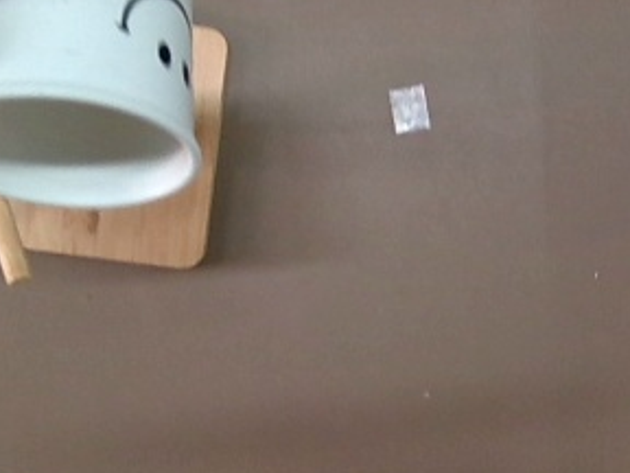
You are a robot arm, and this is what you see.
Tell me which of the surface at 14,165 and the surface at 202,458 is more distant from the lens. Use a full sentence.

In this photo, of the surface at 14,165 and the surface at 202,458, the more distant one is the surface at 202,458.

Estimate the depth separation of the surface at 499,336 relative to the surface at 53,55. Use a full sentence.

Seen from the camera, the surface at 499,336 lies further off than the surface at 53,55 by about 290 mm.

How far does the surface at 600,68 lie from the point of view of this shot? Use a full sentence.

In camera coordinates, the surface at 600,68 has a depth of 580 mm.

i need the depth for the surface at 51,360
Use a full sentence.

The camera sees the surface at 51,360 at a depth of 593 mm.

